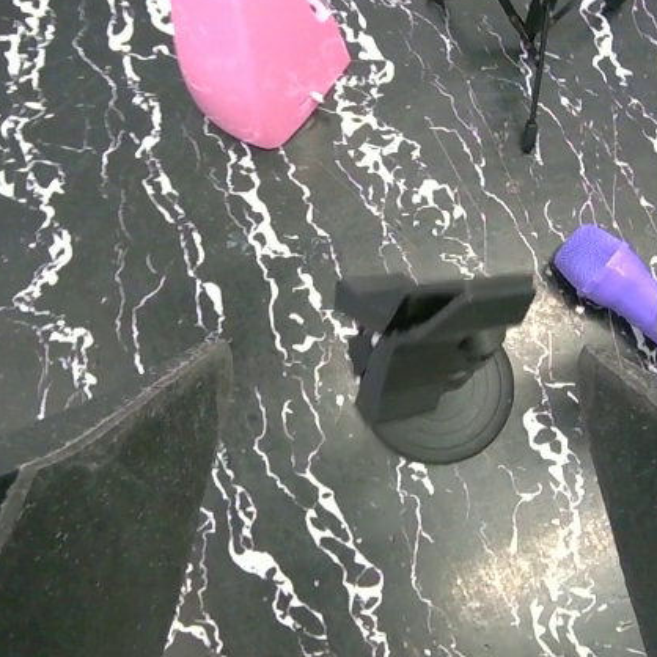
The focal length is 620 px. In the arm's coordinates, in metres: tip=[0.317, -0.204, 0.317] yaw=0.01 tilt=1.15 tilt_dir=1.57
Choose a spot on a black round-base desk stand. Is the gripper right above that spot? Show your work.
Black round-base desk stand: pixel (431, 365)
Spot straight below the gripper: (400, 380)
Gap right in the image: about 0.010 m
Gap up in the image: about 0.005 m
Image right, in the arm's axes = (cos(yaw), sin(yaw)) = (cos(0.01), sin(0.01)) = (1.000, 0.010)
Image up, in the arm's axes = (-sin(yaw), cos(yaw)) = (-0.010, 1.000)
Move = gap right * image right + gap up * image up = 0.010 * (1.000, 0.010) + 0.005 * (-0.010, 1.000) = (0.010, 0.005) m
Target = tip + move = (0.317, -0.204) + (0.010, 0.005) = (0.327, -0.199) m
Length of the move = sqrt(0.010^2 + 0.005^2) = 0.011 m
Lined up (within 0.02 m)? 0.011 < 0.02, so yes
